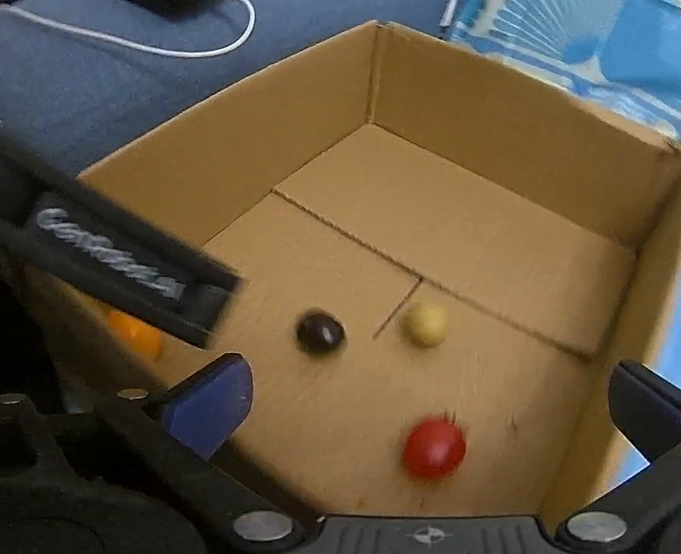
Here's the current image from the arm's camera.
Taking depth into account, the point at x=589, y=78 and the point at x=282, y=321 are 20.6 inches apart.
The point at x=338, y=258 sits 15.4 inches from the camera.
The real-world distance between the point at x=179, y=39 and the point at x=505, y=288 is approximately 11.2 inches.
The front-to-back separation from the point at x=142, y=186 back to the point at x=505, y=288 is 2.5 inches.
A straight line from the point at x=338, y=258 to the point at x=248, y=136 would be 4.1 inches long.
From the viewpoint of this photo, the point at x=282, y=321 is 13.8 inches away.
